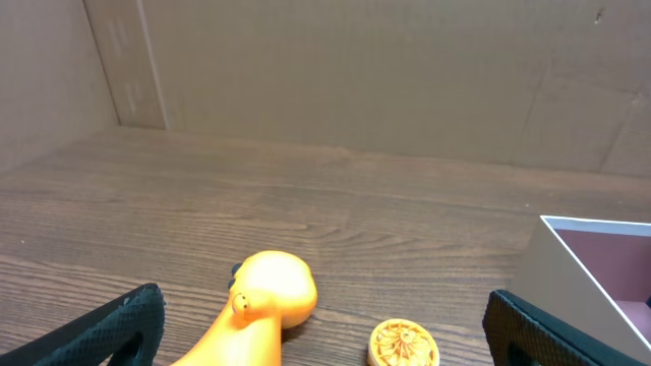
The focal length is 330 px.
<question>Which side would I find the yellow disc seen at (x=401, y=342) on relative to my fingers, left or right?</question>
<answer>right</answer>
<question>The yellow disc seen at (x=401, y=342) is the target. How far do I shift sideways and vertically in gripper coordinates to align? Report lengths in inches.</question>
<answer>right: 2.2 in, down: 5.7 in</answer>
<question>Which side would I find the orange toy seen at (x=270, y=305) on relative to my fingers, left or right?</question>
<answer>left</answer>
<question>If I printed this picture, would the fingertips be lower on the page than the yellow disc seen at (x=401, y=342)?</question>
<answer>no</answer>
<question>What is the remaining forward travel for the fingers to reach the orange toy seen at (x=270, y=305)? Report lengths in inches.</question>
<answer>roughly 3.7 in</answer>
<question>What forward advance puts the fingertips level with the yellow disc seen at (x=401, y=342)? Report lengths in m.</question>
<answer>roughly 0.100 m</answer>
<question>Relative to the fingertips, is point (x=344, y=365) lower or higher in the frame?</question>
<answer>lower</answer>
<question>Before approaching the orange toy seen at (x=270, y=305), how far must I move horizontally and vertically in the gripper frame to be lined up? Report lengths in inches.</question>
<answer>left: 1.5 in, down: 4.0 in</answer>
